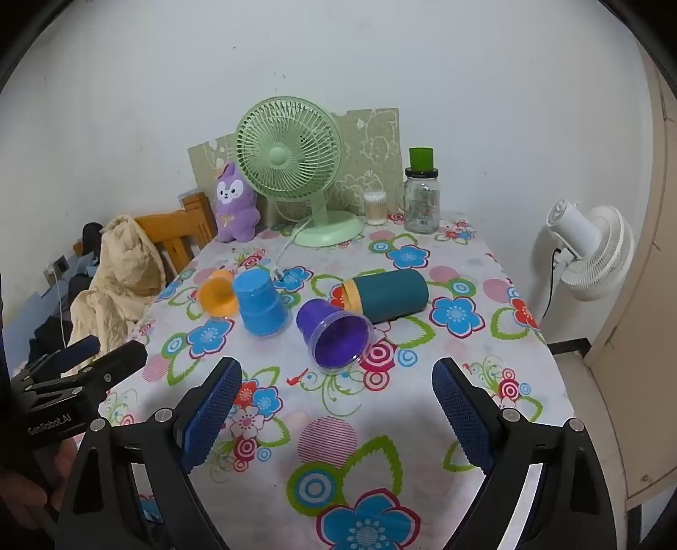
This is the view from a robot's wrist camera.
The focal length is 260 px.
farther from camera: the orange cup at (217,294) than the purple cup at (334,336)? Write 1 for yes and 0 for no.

1

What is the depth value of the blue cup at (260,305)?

The blue cup at (260,305) sits about 32.8 cm away.

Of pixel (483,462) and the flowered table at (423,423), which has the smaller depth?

That's pixel (483,462).

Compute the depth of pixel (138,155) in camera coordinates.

Pixel (138,155) sits about 60.4 cm away.

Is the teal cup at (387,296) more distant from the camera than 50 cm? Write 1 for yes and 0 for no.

0

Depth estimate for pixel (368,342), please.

Roughly 30.3 cm.

